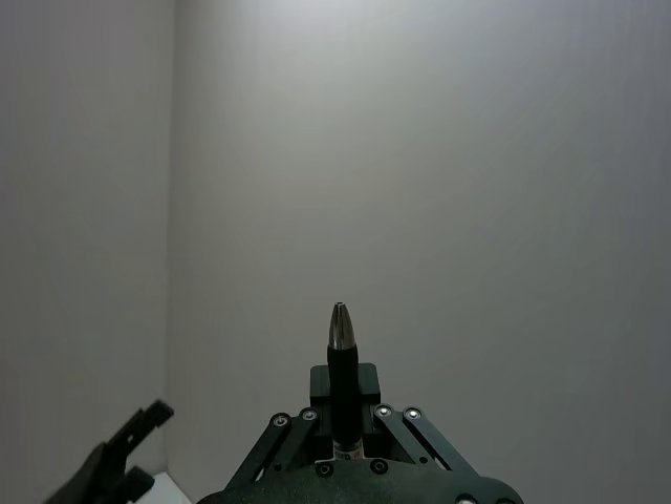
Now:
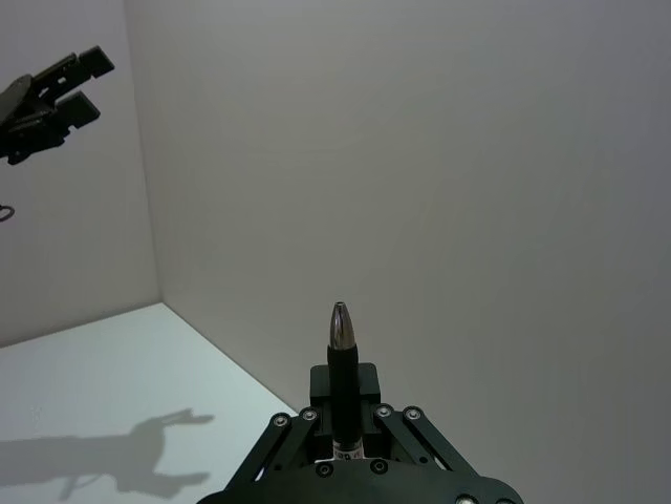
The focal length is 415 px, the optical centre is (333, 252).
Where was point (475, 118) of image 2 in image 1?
[445, 410]
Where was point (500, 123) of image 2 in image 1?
[463, 420]
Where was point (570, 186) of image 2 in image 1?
[514, 482]
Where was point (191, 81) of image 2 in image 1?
[222, 299]
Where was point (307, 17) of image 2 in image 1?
[322, 294]
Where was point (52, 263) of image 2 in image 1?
[73, 440]
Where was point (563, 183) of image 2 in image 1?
[509, 478]
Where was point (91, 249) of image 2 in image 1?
[110, 424]
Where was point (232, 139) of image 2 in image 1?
[253, 355]
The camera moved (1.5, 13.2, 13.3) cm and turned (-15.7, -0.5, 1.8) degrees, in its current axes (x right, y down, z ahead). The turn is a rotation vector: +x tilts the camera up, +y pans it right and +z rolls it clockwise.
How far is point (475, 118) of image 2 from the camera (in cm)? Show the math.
In image 1: (445, 410)
Lens distortion: small
With the camera's turn undone = (445, 410) rotated by (15.7, 0.5, -1.8) degrees = (445, 286)
Disparity in y = 286 - 118 = 168 px
Pixels from centre = 286 - 252 = 34 px
Depth = (focal length * move down - pixels from centre * move ahead) / disparity = (415 * 13.2 - 34 * 13.3) / 168 = (5478 - 452.2) / 168 = 5025.8 / 168 = 29.9 cm
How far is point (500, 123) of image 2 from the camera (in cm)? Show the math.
In image 1: (463, 420)
Lens distortion: small
With the camera's turn undone = (463, 420) rotated by (15.7, 0.5, -1.8) degrees = (461, 295)
Disparity in y = 295 - 123 = 172 px
Pixels from centre = 295 - 252 = 43 px
Depth = (focal length * move down - pixels from centre * move ahead) / disparity = (415 * 13.2 - 43 * 13.3) / 172 = (5478 - 571.9) / 172 = 4906.1 / 172 = 28.5 cm
